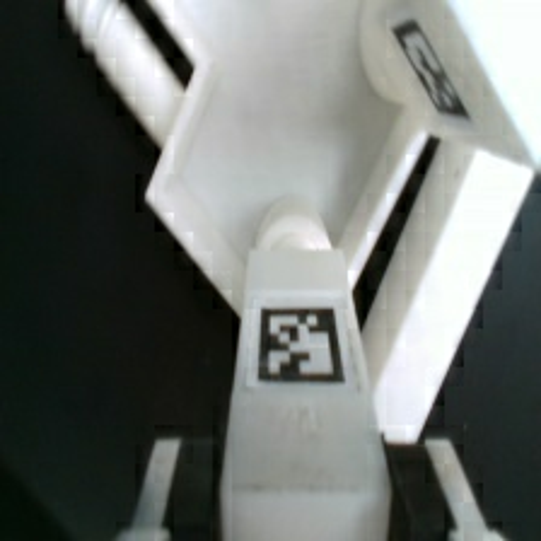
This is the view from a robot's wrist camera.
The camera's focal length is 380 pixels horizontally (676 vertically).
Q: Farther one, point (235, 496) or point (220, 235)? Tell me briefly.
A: Point (220, 235), I'd say.
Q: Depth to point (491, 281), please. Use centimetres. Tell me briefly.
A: It's about 16.9 cm away.
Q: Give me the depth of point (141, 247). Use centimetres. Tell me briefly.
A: It's 16.8 cm away.
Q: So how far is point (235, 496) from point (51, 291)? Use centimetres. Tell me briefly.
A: Best guess: 14.1 cm.
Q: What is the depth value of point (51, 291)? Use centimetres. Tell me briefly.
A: The camera is 17.1 cm from point (51, 291).
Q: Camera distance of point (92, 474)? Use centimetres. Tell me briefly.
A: Somewhere near 18.4 cm.
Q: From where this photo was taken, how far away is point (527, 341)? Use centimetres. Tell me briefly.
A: 17.4 cm.
